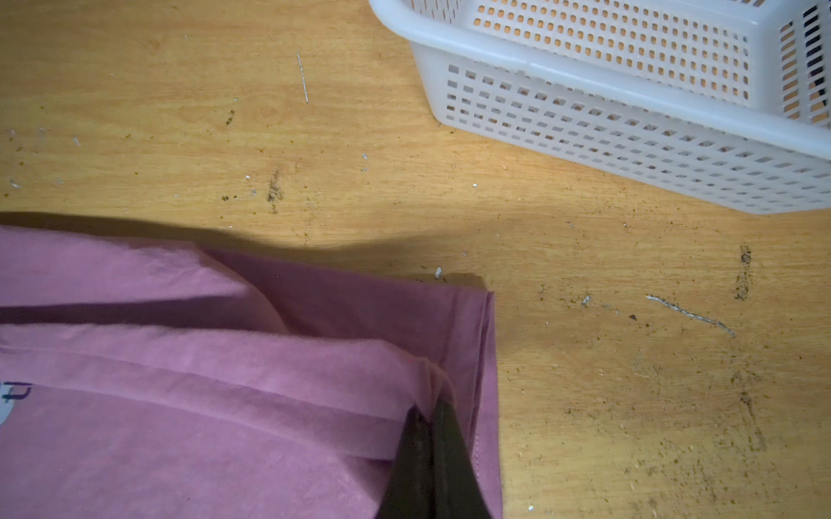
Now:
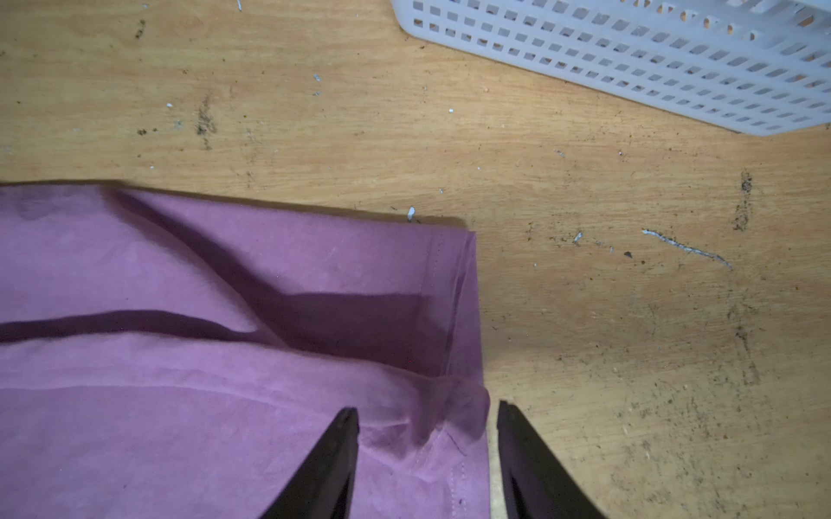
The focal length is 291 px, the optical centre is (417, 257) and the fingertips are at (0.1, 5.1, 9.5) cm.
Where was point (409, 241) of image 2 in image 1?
[436, 297]
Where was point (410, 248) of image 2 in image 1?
[436, 303]
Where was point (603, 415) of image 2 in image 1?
[610, 469]
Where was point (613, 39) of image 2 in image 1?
[609, 126]
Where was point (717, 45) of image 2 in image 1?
[702, 135]
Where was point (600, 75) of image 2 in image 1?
[602, 155]
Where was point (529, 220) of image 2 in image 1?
[541, 282]
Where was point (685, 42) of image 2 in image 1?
[674, 132]
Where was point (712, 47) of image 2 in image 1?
[698, 137]
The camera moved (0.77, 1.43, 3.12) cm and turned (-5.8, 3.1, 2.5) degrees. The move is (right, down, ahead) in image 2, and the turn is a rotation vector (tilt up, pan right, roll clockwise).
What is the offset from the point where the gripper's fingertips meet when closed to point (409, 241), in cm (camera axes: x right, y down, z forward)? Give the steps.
Match in image 1: (436, 297)
Lens distortion: small, but non-square pixels can throw off triangulation
Depth by eye ≈ 17.2 cm
Right of the camera = (x - centre x) · depth / focal length = (409 - 417) · 17.2 / 291 = -0.5 cm
Down from the camera = (y - centre y) · depth / focal length = (241 - 257) · 17.2 / 291 = -0.9 cm
From the fingertips = (right, down, depth) - fingertips = (-0.5, -0.9, 17.2) - (0.1, 5.1, 9.5) = (-0.6, -6.0, 7.7) cm
Between the fingers? no
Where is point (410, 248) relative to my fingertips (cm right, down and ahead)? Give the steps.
Match in image 1: (436, 303)
Lens distortion: small, but non-square pixels can throw off triangulation
Depth by eye ≈ 17.3 cm
Right of the camera = (x - centre x) · depth / focal length = (410 - 417) · 17.3 / 291 = -0.4 cm
Down from the camera = (y - centre y) · depth / focal length = (248 - 257) · 17.3 / 291 = -0.5 cm
From the fingertips = (right, down, depth) - fingertips = (-0.4, -0.5, 17.3) - (0.1, 5.1, 9.5) = (-0.5, -5.6, 7.8) cm
Between the fingers? no
